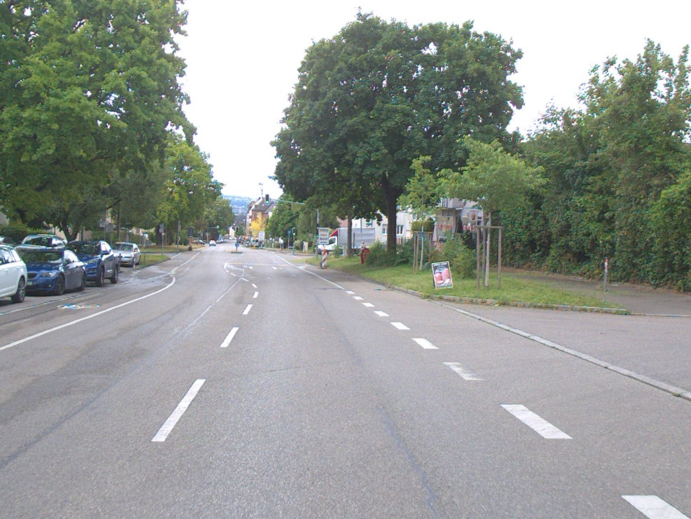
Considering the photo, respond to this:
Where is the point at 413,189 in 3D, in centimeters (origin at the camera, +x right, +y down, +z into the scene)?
(312, -305, 3596)

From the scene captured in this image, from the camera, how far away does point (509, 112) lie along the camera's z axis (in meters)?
45.0

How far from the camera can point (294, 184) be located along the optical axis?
46902mm

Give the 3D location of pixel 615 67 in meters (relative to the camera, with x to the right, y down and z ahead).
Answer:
(9.05, -6.13, 26.52)

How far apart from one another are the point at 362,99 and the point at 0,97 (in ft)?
61.0

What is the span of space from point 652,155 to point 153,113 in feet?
61.4

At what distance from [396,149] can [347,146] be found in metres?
4.61

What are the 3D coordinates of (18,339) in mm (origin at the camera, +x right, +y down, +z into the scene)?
(-5377, 1262, 12826)

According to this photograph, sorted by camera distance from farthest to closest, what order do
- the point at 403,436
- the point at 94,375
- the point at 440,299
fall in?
1. the point at 440,299
2. the point at 94,375
3. the point at 403,436

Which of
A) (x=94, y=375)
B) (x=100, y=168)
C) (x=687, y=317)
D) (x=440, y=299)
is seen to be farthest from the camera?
(x=100, y=168)

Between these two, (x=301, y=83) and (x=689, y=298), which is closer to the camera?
(x=689, y=298)

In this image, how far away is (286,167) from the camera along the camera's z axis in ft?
145

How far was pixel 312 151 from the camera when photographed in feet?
137

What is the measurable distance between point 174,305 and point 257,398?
12.5m

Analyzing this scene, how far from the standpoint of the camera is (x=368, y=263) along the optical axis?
47559mm

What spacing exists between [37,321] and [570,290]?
14541 mm

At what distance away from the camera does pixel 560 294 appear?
2215 centimetres

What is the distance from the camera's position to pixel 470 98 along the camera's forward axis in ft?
138

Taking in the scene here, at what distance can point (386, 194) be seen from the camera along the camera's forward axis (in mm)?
47629

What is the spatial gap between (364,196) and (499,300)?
113 feet

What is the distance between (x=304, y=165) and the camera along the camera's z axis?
139ft

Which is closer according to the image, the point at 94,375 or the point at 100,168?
the point at 94,375
